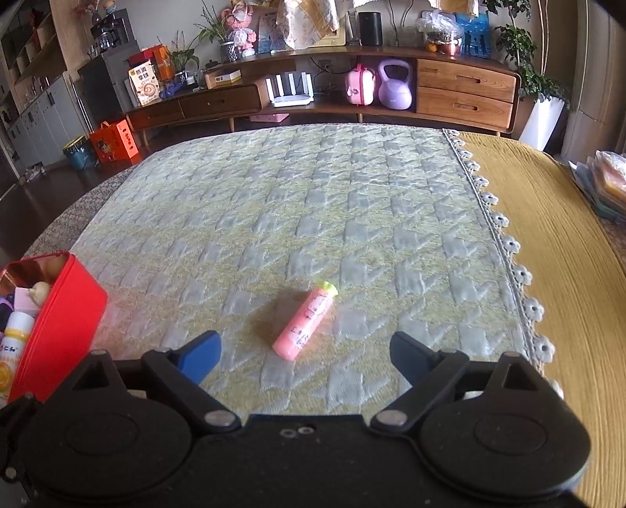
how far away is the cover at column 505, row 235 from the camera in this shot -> 0.227 m
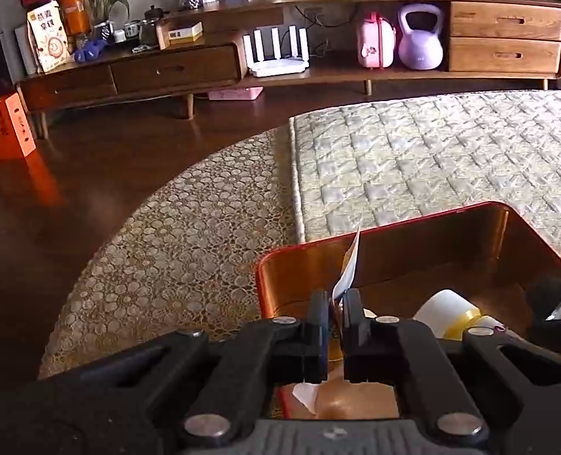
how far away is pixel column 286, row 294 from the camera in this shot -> 0.296 m
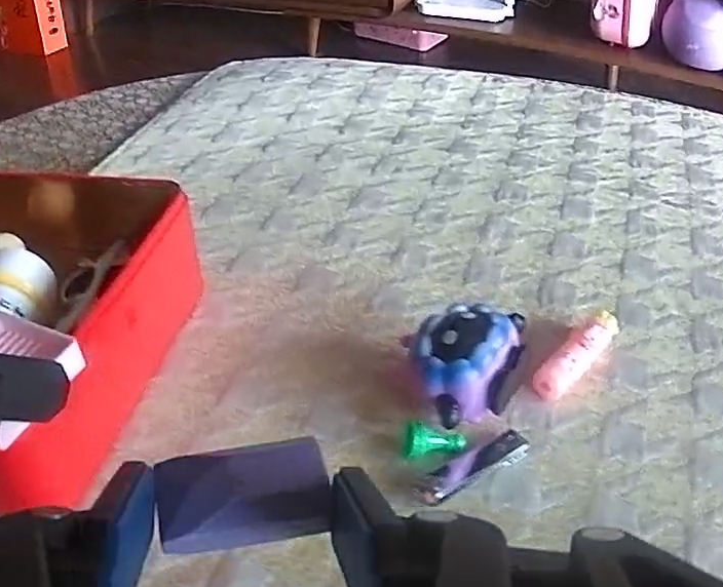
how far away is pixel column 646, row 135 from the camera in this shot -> 0.561 m
